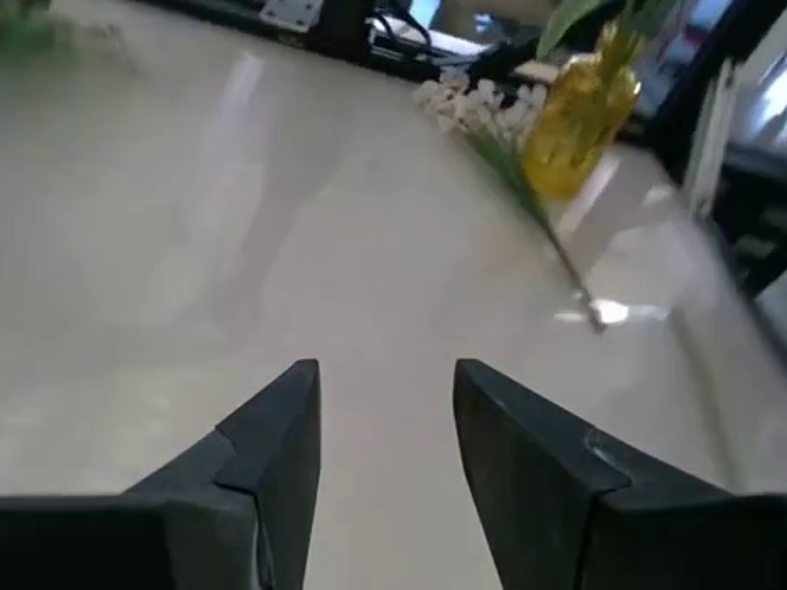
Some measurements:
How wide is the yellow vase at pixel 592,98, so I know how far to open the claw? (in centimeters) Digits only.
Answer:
6.2
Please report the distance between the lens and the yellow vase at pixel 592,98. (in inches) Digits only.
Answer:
16.6
